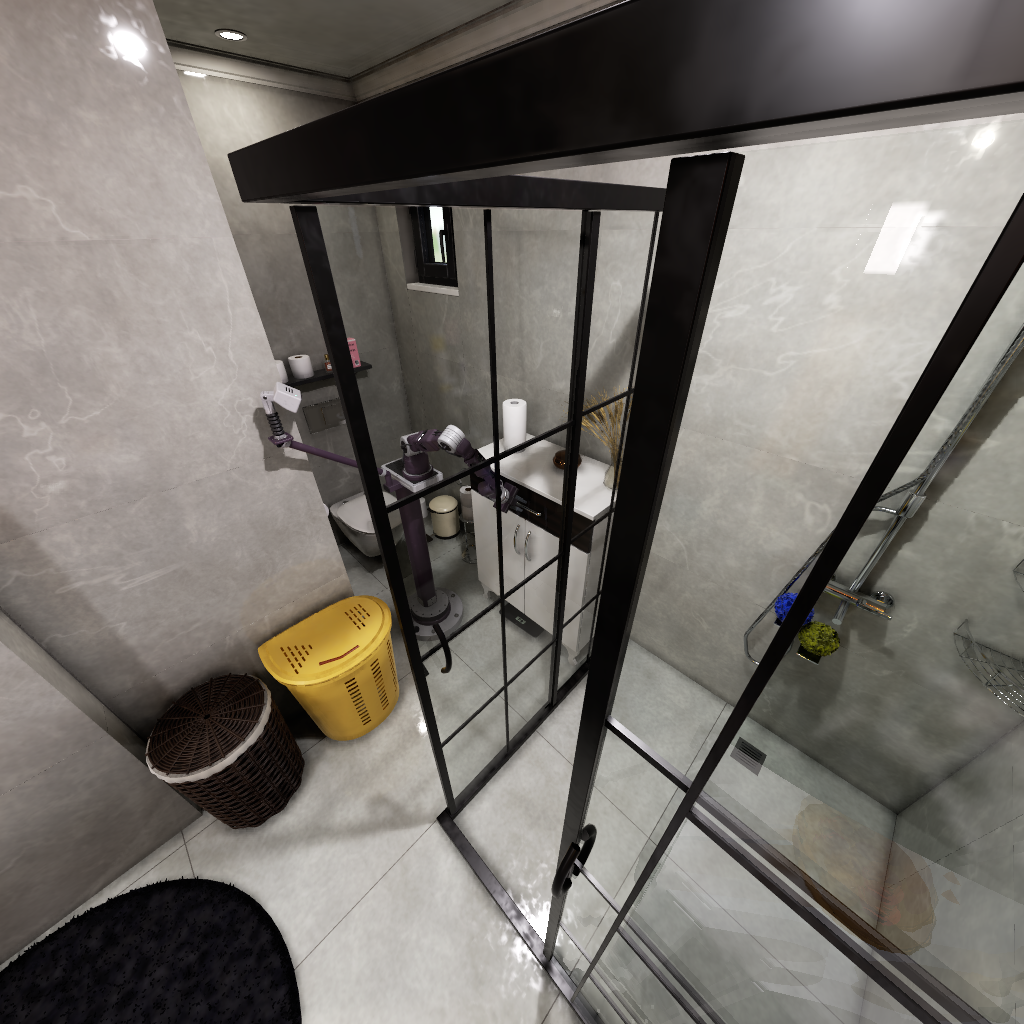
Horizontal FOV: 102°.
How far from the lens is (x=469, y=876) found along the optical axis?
1397 mm

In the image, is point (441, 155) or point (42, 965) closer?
point (441, 155)

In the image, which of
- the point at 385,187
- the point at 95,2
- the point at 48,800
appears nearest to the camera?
the point at 385,187

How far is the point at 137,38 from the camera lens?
2.735ft

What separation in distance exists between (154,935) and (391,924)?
74.6 centimetres

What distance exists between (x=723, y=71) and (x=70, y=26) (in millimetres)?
1360

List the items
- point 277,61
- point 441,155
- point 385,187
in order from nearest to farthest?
point 441,155 → point 385,187 → point 277,61

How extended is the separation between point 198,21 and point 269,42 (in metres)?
0.239

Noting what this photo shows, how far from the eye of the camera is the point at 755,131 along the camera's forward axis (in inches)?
5.67

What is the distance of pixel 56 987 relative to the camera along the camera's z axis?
1.198 metres

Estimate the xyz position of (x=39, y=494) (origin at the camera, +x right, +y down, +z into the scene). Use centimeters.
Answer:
(-116.1, -4.3, 99.4)

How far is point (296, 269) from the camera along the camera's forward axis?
2047mm

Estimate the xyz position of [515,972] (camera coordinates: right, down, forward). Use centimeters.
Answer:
(1.1, 138.3, 121.6)

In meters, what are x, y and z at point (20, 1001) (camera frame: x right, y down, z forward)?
(-1.429, 1.423, 1.177)

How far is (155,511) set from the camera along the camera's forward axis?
3.858ft

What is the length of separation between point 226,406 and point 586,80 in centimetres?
135.7

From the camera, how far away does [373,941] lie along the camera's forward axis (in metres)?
1.273

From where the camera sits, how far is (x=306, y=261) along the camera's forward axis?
0.501m

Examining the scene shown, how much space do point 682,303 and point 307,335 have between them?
8.158 feet

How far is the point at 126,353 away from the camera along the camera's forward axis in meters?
1.005

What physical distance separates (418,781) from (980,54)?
6.617 feet

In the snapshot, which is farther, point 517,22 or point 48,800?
point 517,22

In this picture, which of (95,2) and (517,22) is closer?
(95,2)
